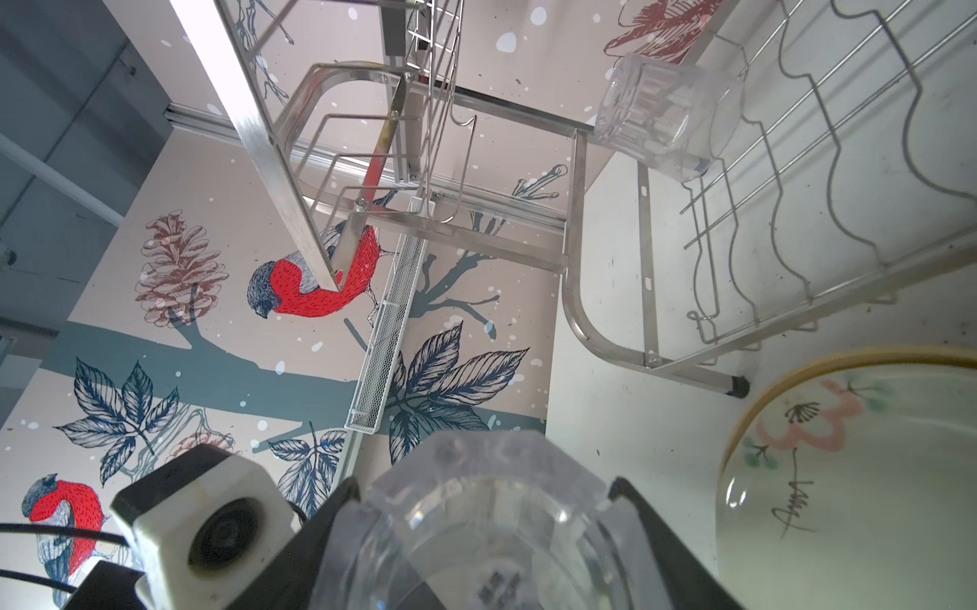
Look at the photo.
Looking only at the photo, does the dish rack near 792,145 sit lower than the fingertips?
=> no
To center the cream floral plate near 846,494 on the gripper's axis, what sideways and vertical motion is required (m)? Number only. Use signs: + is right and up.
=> (0.185, -0.074)
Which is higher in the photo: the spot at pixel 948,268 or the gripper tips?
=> the spot at pixel 948,268
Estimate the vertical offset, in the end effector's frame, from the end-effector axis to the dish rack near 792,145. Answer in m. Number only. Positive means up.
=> 0.068
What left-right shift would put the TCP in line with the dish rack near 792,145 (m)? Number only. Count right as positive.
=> 0.244
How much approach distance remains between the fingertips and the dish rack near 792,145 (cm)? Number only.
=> 22.9
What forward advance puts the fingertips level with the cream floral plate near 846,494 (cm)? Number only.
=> 5.1
